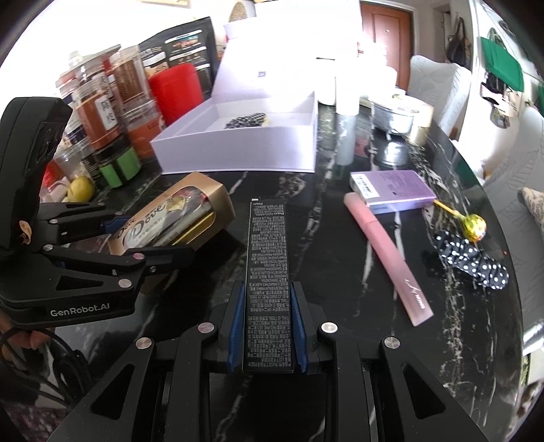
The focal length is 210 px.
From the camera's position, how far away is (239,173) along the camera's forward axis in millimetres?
253

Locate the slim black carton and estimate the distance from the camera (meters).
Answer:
(269, 272), 0.118 meters

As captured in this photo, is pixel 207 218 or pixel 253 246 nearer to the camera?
pixel 253 246

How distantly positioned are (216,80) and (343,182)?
0.38 meters

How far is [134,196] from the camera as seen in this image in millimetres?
261

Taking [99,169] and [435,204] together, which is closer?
[435,204]

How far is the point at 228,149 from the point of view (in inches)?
9.26

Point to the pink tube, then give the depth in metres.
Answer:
(388, 258), 0.140 metres

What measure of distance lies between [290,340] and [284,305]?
0.02m

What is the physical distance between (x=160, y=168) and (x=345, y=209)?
288 mm

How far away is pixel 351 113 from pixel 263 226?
37.3cm

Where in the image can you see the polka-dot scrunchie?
[476, 262]

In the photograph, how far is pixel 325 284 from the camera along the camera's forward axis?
0.15 m

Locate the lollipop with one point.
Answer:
(474, 224)

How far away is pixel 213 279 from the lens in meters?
0.16

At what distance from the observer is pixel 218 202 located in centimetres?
15.1

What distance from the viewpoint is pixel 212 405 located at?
97mm

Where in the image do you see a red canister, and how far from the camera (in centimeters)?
[175,90], 29.4 centimeters

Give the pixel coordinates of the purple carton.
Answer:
(394, 190)

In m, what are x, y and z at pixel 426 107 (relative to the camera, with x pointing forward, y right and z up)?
(0.293, 0.344, 0.269)

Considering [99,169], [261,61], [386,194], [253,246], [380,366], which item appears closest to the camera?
[380,366]

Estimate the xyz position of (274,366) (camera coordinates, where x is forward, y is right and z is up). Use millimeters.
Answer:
(86, 3, -64)

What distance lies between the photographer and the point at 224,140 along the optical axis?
0.740 feet
